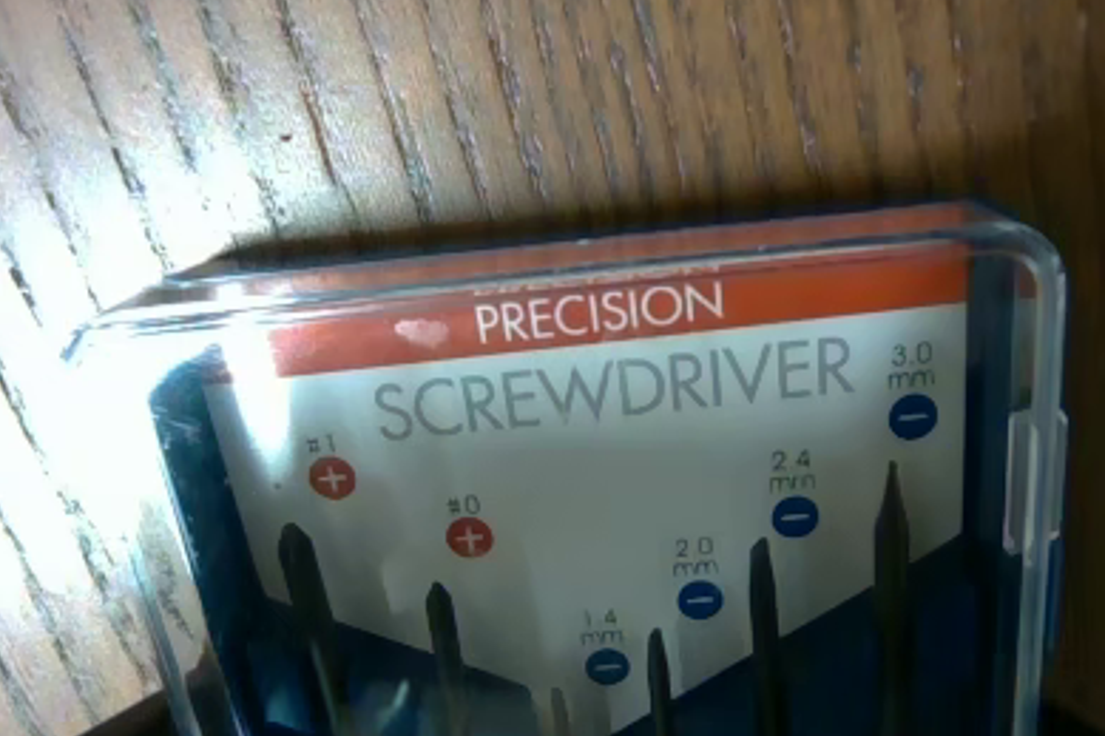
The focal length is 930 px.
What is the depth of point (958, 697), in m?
0.09
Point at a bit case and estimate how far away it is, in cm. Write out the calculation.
Location: (558, 470)
Endpoints: (135, 566), (1059, 562)
Span in the image = sqrt((1059 - 135)^2 + (566 - 562)^2) = 924 px
Actual span ≈ 8.0 cm
Distance = focal length * actual span / span in the image = 930 * 8.0 / 924 = 8.1 cm
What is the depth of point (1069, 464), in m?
0.09
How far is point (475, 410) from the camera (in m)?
0.08
